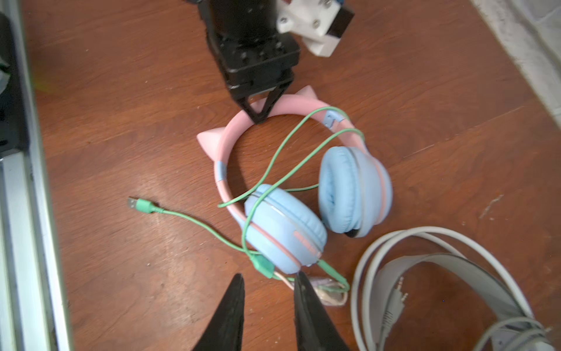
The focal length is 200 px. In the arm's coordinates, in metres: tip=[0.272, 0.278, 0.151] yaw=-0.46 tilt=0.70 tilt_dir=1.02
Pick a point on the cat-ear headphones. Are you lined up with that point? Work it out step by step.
Cat-ear headphones: at (285, 224)
Where the gripper would land, going straight down: (260, 253)
Offset right in the picture ≈ 0.021 m
Offset up in the picture ≈ 0.024 m
Picture right, in the arm's axes = (cos(yaw), sin(yaw)) = (cos(-0.46), sin(-0.46)) = (0.896, -0.444)
Picture up, in the arm's axes = (-sin(yaw), cos(yaw)) = (0.444, 0.896)
Move = offset right * picture right + offset up * picture up = 0.021 * (0.896, -0.444) + 0.024 * (0.444, 0.896) = (0.029, 0.012) m
New position = tip + move = (0.272, 0.278) + (0.029, 0.012) = (0.301, 0.290) m
Distance to move = sqrt(0.029^2 + 0.012^2) = 0.031 m
Lined up (within 0.02 m)? 0.031 >= 0.02, so no
